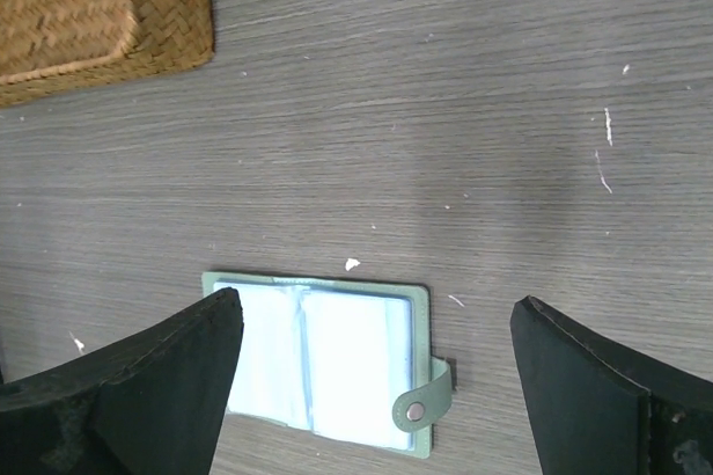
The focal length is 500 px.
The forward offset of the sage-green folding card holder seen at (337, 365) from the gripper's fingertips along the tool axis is 2.2 inches.
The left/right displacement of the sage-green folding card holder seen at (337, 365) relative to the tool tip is 1.1 inches left.
